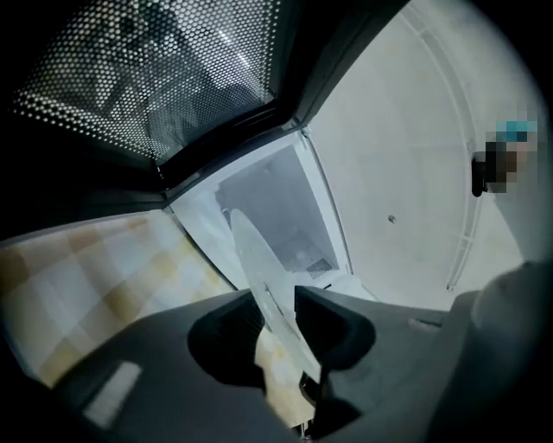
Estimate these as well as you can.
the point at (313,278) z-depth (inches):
11.3
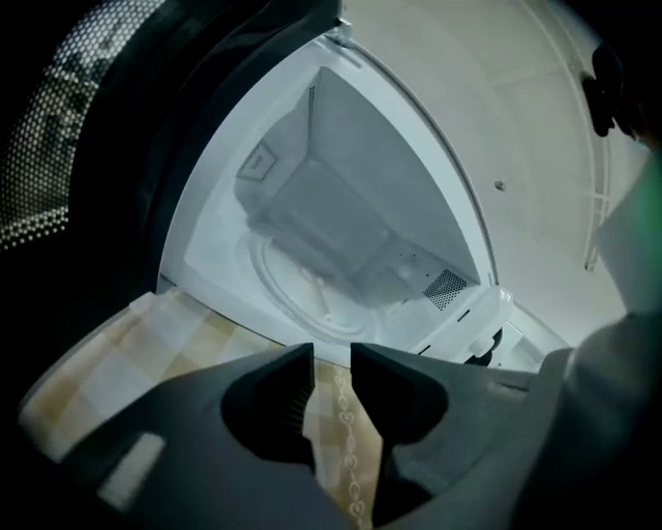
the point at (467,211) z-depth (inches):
4.4
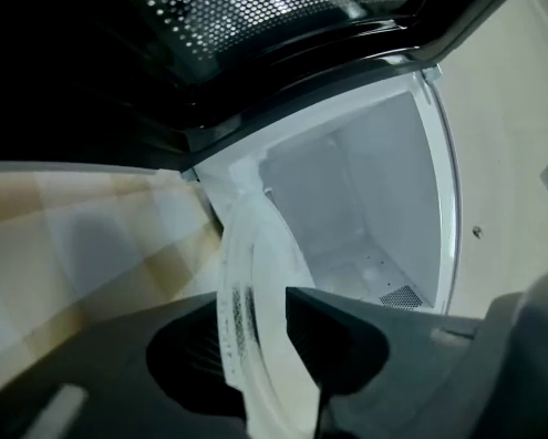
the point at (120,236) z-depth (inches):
2.8
